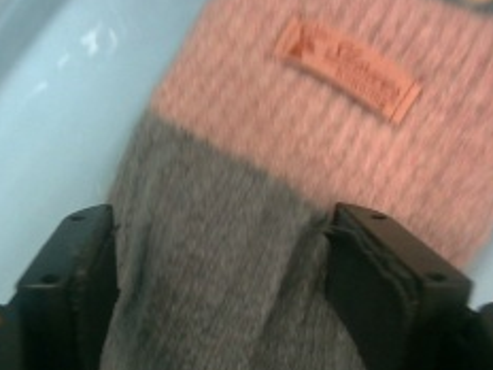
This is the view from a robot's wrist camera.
[request] how long the small orange-brown label located at (313, 47) is (meters)? Answer in a sentence.
[reply] The length of the small orange-brown label located at (313, 47) is about 0.038 metres.
[request] Quick check: width of the small orange-brown label located at (313, 47) (meters)? Answer in a sentence.
[reply] Measured across, the small orange-brown label located at (313, 47) comes to 0.012 metres.
